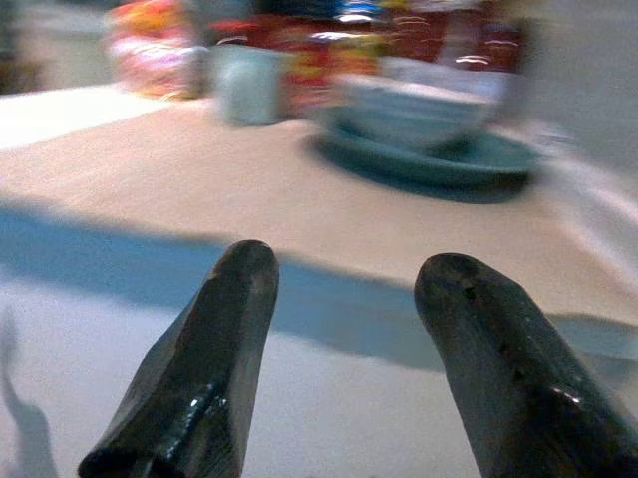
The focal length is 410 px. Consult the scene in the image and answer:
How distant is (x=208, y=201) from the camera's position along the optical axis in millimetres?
229

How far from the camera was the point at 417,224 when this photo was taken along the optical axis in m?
0.23

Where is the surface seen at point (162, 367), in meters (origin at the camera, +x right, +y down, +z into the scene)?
(-0.023, 0.020, 0.059)

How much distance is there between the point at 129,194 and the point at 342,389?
16.6 cm

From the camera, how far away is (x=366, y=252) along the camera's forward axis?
189mm

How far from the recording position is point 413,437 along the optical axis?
0.25m

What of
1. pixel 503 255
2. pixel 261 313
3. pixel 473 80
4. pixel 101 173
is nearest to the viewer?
pixel 261 313

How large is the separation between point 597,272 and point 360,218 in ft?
0.40

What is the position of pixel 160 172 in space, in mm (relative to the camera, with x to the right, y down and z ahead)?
(-104, -40, 265)

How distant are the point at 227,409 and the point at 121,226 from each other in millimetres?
166

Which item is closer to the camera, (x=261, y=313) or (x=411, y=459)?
(x=261, y=313)

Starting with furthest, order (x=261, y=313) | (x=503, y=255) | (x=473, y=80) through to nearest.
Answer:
(x=473, y=80) → (x=503, y=255) → (x=261, y=313)

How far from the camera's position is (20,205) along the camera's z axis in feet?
0.67

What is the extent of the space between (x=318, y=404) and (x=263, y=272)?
184 mm

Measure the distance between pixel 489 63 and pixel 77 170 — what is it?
434 mm

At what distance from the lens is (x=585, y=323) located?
16.5cm

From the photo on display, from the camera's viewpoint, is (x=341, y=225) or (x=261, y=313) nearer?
(x=261, y=313)

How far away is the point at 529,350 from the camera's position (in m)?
0.06

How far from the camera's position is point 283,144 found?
1.158 ft

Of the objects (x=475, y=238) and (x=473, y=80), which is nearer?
(x=475, y=238)

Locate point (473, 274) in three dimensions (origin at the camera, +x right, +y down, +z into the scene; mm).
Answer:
(31, 8, 82)

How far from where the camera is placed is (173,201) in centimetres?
22.5

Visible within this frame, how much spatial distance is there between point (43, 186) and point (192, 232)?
10.4 centimetres
